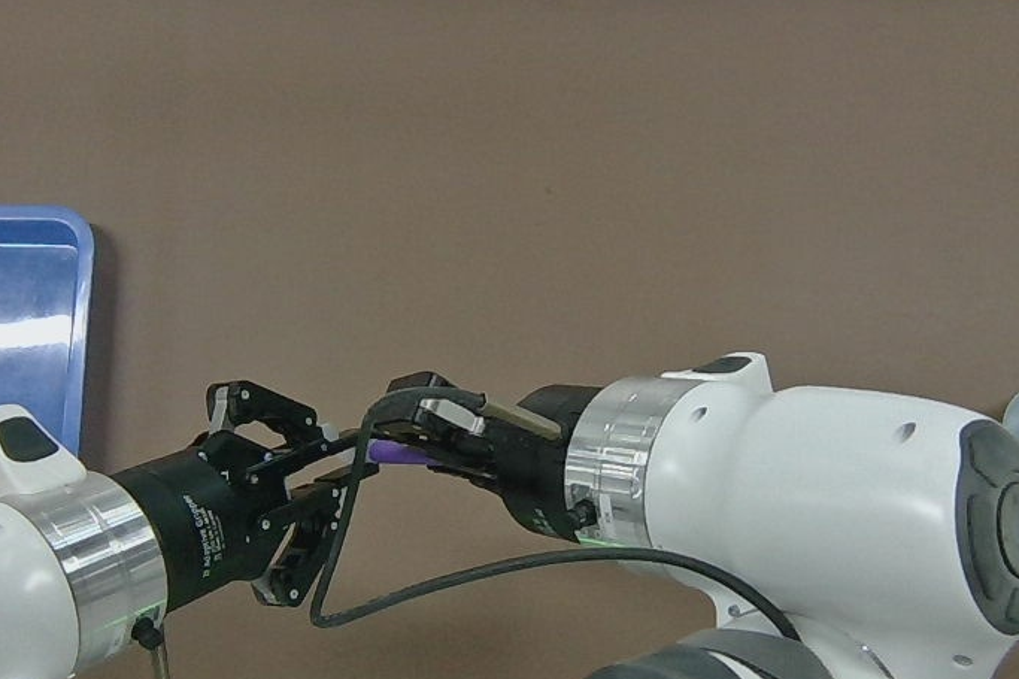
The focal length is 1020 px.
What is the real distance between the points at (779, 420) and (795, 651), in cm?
8.3
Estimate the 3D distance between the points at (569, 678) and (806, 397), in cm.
52.7
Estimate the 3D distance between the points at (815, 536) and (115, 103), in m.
0.790
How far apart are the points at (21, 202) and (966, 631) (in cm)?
84.4
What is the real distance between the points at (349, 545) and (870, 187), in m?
0.554
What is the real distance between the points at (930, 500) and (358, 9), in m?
0.763
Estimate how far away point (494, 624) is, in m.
0.852
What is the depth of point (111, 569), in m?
0.457
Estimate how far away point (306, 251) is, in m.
0.894
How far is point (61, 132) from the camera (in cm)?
90.1
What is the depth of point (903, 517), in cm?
33.6
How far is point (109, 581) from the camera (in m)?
0.456
